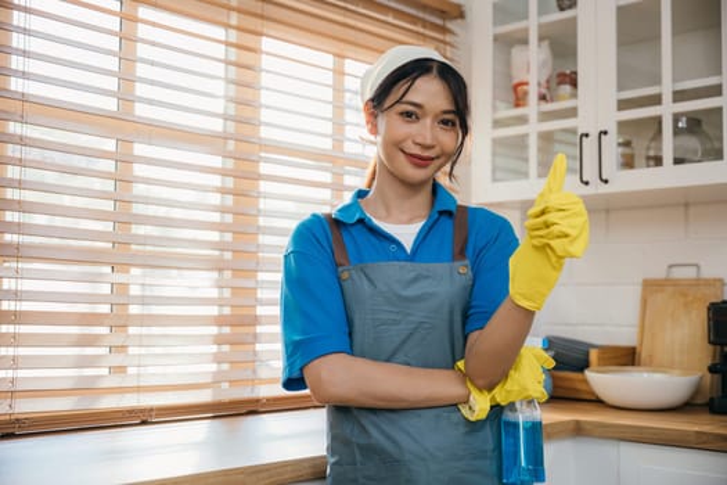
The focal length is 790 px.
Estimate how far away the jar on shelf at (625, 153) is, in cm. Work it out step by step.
Opposite edges: (625, 137), (627, 169)
Real span ≈ 8.8 cm
Span in the image = √((627 - 625)² + (169 - 137)²) = 32 px
Distance = focal length × real span / span in the image = 790 × 8.8 / 32 = 217.3 cm
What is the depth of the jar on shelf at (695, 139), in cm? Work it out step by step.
Opposite edges: (685, 114), (685, 163)
Real span ≈ 12.9 cm
Span in the image = 163 - 114 = 49 px
Distance = focal length × real span / span in the image = 790 × 12.9 / 49 = 208.0 cm
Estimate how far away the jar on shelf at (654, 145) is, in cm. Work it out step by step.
Opposite edges: (659, 118), (660, 166)
Real span ≈ 12.7 cm
Span in the image = √((660 - 659)² + (166 - 118)²) = 48 px
Distance = focal length × real span / span in the image = 790 × 12.7 / 48 = 209.0 cm
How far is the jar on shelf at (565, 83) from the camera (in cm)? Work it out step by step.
Opposite edges: (566, 70), (566, 100)
Real span ≈ 8.7 cm
Span in the image = 100 - 70 = 30 px
Distance = focal length × real span / span in the image = 790 × 8.7 / 30 = 229.1 cm
